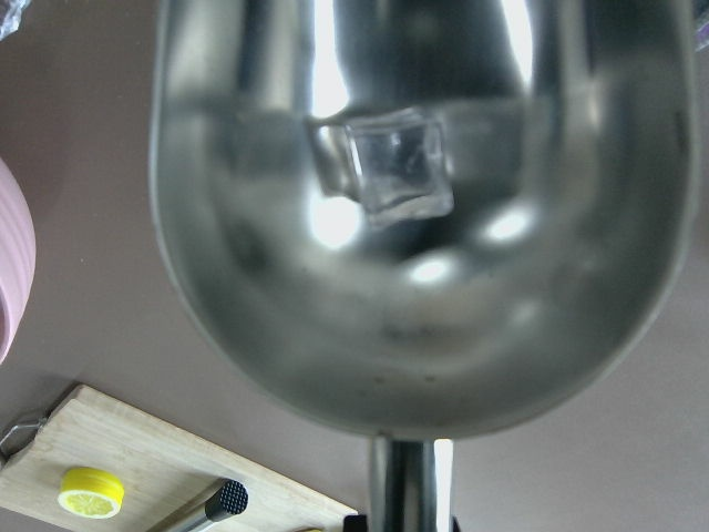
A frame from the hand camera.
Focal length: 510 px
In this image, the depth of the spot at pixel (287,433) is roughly 48.8 cm.
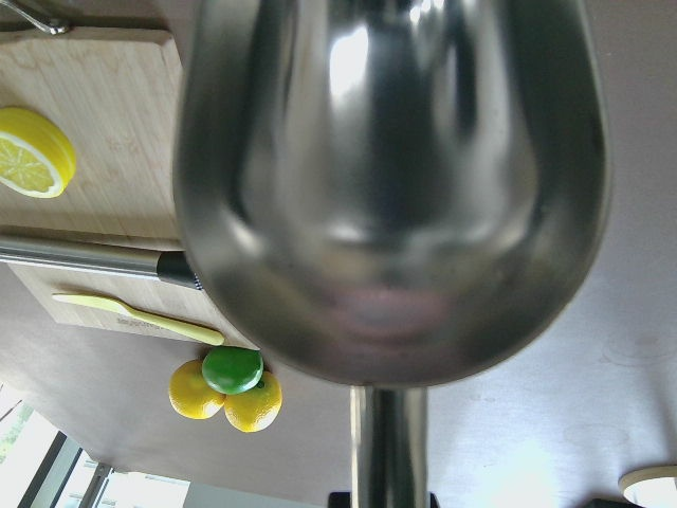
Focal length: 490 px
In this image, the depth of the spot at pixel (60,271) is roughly 46.1 cm.
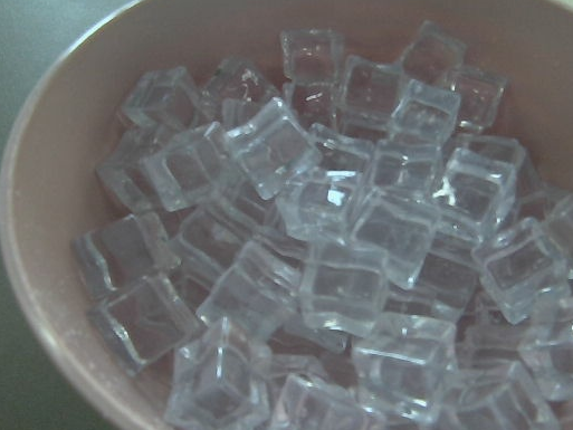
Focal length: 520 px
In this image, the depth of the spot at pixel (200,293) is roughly 17.7 cm.
